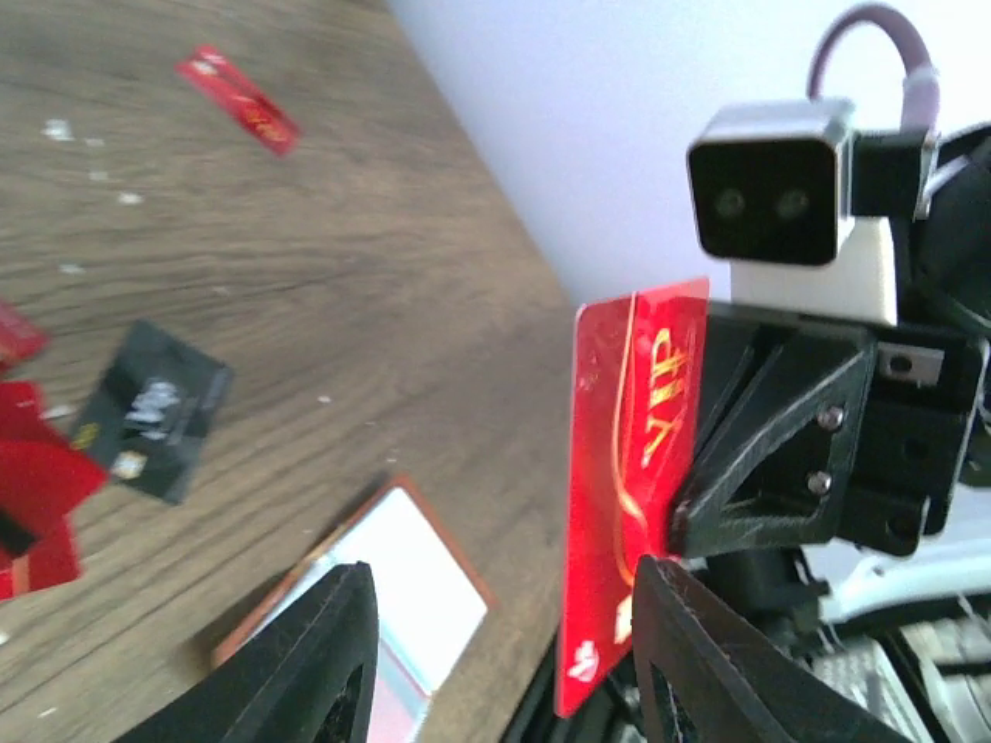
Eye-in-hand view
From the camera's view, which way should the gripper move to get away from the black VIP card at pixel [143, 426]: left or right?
right
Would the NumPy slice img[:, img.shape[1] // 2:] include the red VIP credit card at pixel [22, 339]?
no
